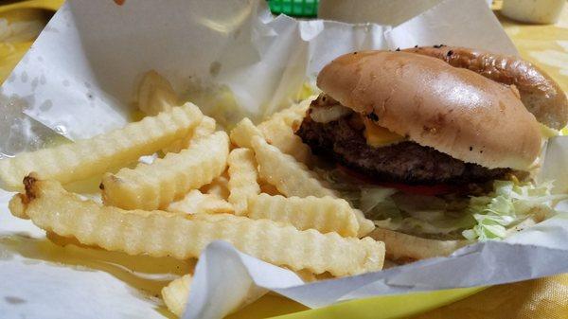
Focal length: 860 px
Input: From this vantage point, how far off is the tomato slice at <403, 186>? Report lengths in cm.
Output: 35.1
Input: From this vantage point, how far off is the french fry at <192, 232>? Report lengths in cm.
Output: 29.5
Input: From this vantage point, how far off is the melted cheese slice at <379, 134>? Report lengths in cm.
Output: 33.8
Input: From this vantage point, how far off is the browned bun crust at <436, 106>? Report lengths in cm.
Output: 32.6
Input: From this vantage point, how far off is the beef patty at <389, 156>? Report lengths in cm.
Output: 34.2
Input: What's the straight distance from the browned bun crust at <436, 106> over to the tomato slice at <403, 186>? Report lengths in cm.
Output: 4.1
